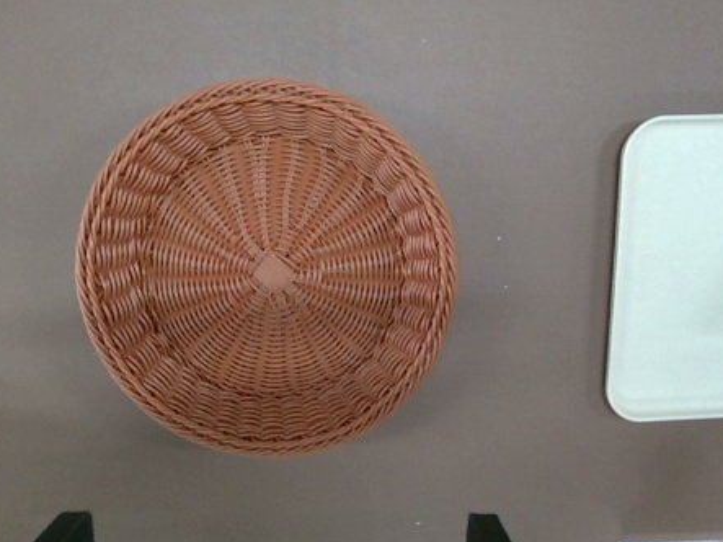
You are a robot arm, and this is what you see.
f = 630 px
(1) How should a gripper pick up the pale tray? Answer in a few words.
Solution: Grip its edge, keep it level.
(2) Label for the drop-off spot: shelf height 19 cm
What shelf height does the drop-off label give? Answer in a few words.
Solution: 19 cm
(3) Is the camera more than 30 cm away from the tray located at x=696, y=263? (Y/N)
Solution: Y
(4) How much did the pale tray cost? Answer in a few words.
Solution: Can't tell from the photo.
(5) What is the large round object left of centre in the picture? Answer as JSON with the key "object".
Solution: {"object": "wicker basket"}
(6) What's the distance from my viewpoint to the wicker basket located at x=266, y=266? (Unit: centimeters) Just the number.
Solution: 52.7
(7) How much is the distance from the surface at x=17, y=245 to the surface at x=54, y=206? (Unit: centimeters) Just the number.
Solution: 4.8
